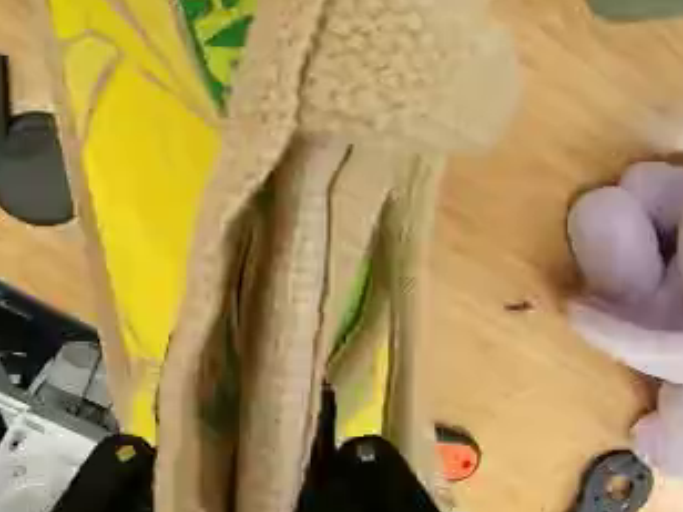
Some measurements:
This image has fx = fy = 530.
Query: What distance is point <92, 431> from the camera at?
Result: Depth: 605 millimetres.
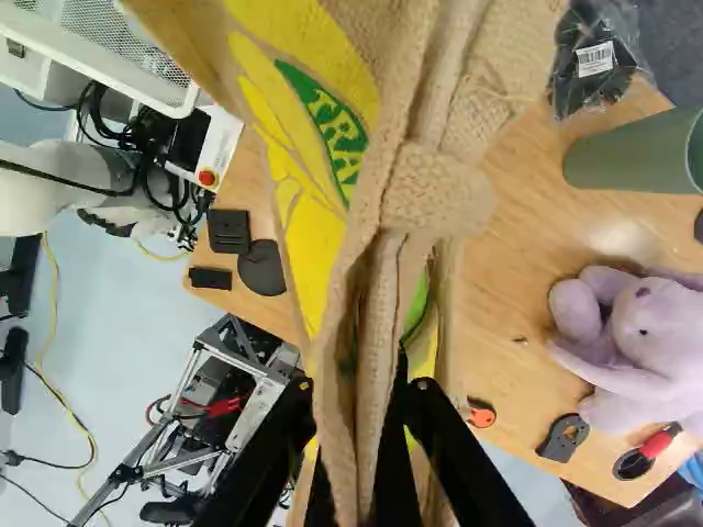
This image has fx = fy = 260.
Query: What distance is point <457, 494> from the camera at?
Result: Depth: 93 millimetres.
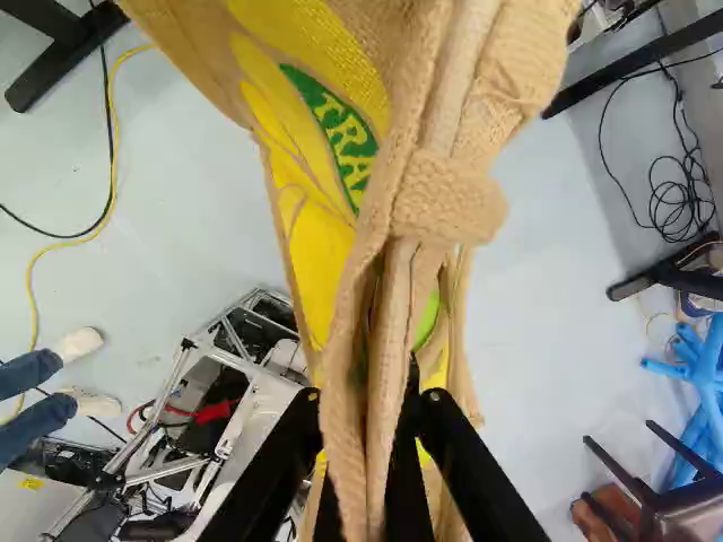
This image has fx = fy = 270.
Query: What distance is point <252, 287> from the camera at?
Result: Depth: 1154 millimetres.
